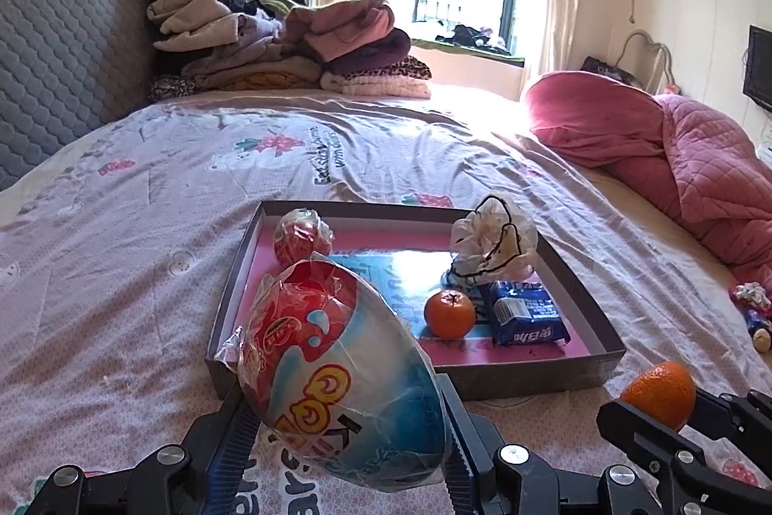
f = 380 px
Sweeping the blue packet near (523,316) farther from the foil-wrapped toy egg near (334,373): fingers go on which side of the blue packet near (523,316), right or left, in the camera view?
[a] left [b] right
[a] left
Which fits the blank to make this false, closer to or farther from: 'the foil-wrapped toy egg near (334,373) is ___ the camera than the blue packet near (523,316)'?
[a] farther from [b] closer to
[a] farther from
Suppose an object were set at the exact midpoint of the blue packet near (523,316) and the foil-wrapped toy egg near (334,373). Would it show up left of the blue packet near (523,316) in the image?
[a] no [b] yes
[b] yes
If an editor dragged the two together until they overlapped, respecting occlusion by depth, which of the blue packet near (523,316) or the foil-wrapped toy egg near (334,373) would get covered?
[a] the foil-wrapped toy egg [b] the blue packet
[b] the blue packet
